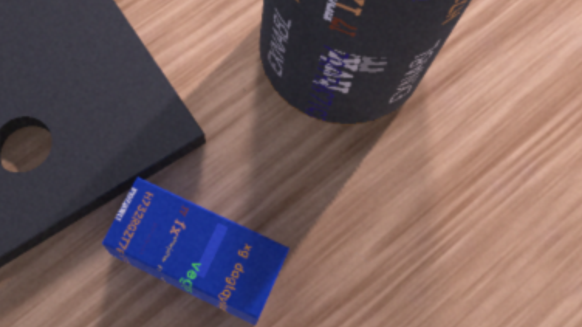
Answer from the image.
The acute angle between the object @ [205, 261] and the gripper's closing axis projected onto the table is 24°.
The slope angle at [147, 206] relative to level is 0°.
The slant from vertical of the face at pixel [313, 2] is 0°.
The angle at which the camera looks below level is 71°.
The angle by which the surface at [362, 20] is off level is 90°.
